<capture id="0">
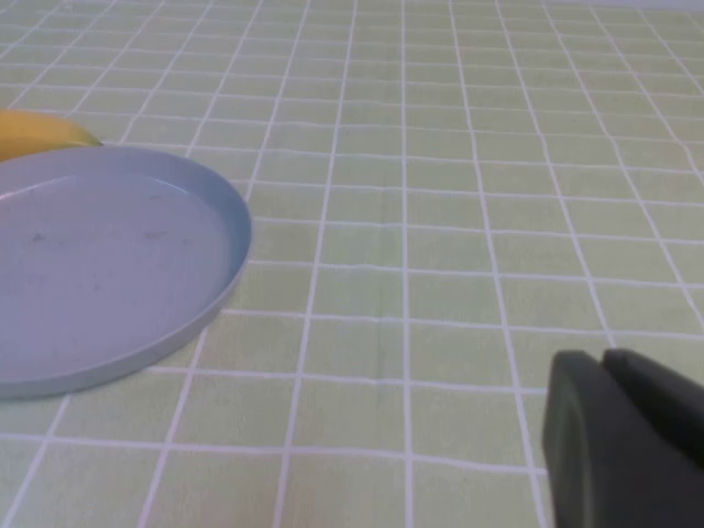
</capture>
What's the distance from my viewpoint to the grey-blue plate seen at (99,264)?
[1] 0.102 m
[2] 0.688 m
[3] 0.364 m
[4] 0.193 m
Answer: 3
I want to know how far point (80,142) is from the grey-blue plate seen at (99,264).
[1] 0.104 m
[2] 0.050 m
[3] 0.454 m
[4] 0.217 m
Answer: 1
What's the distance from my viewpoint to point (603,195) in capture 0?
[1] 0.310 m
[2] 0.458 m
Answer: 2
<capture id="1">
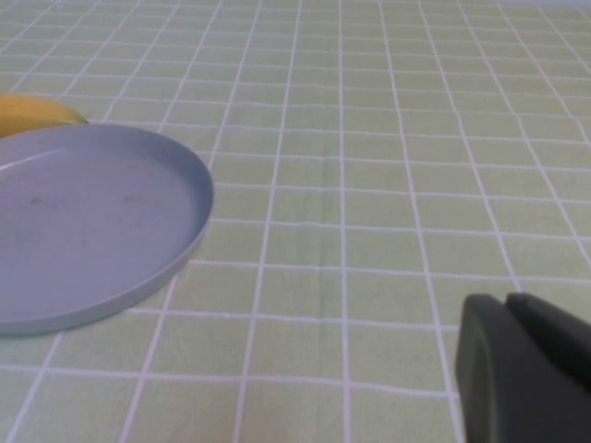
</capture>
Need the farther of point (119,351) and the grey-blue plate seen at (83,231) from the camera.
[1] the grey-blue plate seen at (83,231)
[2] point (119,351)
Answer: 1
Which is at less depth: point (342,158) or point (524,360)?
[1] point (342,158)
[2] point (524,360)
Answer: 2
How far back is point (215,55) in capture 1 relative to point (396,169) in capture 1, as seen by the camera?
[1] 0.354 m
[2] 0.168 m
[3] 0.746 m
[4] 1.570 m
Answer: 2
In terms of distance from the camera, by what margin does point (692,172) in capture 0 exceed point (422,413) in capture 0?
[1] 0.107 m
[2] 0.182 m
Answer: 2
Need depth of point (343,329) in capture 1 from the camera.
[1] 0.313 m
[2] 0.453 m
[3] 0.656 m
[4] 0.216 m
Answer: 1
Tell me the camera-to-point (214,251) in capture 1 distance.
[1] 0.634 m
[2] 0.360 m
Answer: 2
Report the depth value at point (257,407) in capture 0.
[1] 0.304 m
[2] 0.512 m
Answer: 1
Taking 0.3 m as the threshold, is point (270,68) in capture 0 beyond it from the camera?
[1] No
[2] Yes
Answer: 2
